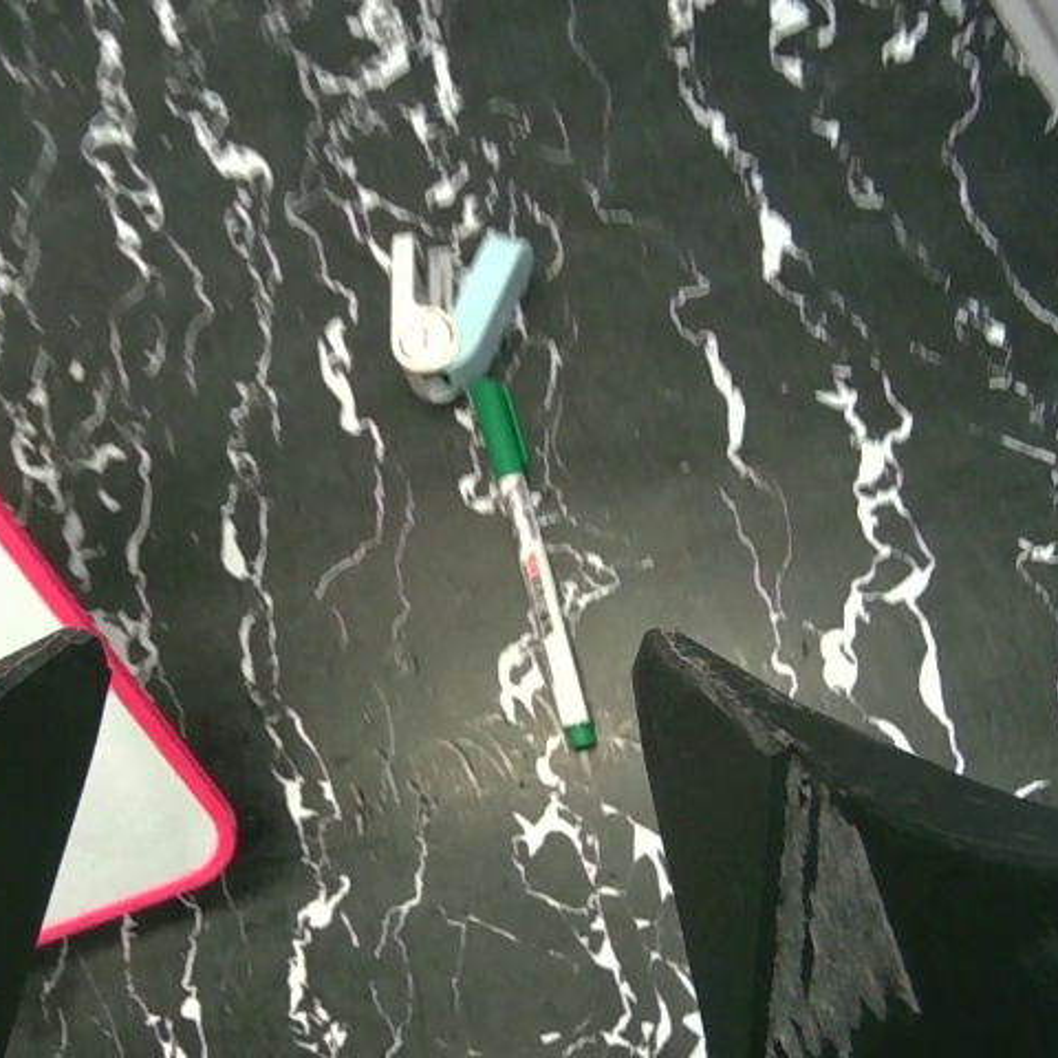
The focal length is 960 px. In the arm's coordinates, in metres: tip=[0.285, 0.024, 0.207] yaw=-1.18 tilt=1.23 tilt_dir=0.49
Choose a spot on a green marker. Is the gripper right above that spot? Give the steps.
Green marker: pixel (492, 408)
Spot straight below the gripper: (538, 776)
Gap right in the image ≈ -0.008 m
Gap up in the image ≈ 0.133 m
Image right, in the arm's axes = (cos(yaw), sin(yaw)) = (cos(-1.18), sin(-1.18)) = (0.381, -0.925)
Image up, in the arm's axes = (-sin(yaw), cos(yaw)) = (0.925, 0.381)
Move = gap right × image right + gap up × image up = -0.008 × (0.381, -0.925) + 0.133 × (0.925, 0.381) = (0.120, 0.058) m
Goal = tip + move = (0.285, 0.024) + (0.120, 0.058) = (0.405, 0.082) m
Distance to move = √(0.120² + 0.058²) = 0.133 m
Lined up (within 0.02 m)? 0.133 ≥ 0.02, so no
